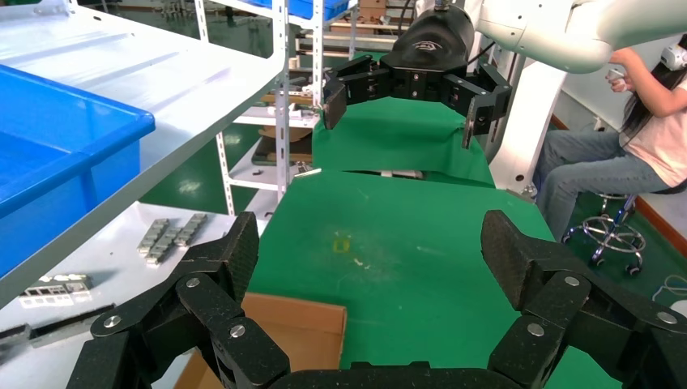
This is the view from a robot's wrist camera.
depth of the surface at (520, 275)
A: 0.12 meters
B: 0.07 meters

A

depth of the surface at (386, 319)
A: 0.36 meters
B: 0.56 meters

B

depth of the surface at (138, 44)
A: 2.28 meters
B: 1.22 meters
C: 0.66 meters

C

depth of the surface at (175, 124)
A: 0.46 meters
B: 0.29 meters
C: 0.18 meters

A

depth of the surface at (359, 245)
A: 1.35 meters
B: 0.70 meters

B

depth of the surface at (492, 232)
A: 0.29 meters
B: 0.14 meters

B

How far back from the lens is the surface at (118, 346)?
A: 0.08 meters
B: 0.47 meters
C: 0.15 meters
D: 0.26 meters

A

